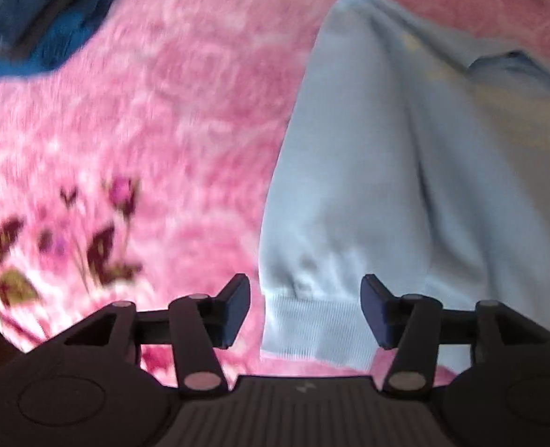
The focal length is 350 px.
<question>the depth at the surface at (x=496, y=43), in inches?</question>
<answer>14.2</answer>
<question>What's the camera depth reading for the sweatshirt at pixel (x=453, y=178), in inches?</question>
<answer>11.9</answer>
<question>How far away does the pink bedspread at pixel (x=171, y=108) sit from the point where this was shot, in inches?</question>
<answer>14.5</answer>
<question>Determine whether the surface at (x=181, y=47) is located at a distance greater than 30 inches from the camera.</question>
<answer>No</answer>
<question>Can you tell how much farther the camera is from the surface at (x=39, y=73) than from the surface at (x=76, y=305), in inches?</question>
<answer>4.0</answer>
<question>What is the depth value of the surface at (x=532, y=251), in inches?</question>
<answer>10.8</answer>
<question>Checking: how far is the surface at (x=273, y=6) from my camera right now, in inches?</question>
<answer>16.6</answer>
<question>Range to the surface at (x=60, y=83), in inches?</question>
<answer>15.7</answer>
